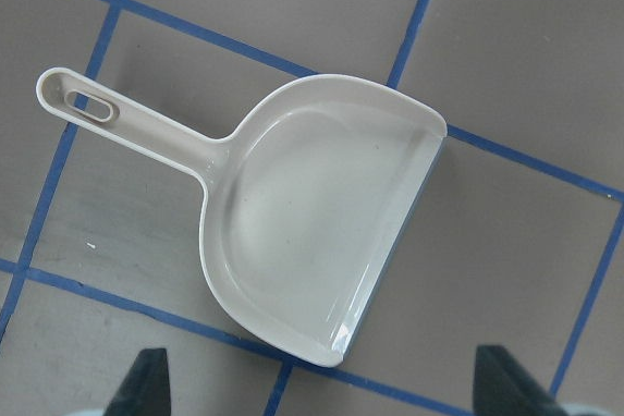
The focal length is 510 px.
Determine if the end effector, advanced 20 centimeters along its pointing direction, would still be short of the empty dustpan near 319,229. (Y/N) Y.
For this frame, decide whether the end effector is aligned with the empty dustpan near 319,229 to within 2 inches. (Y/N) Y.
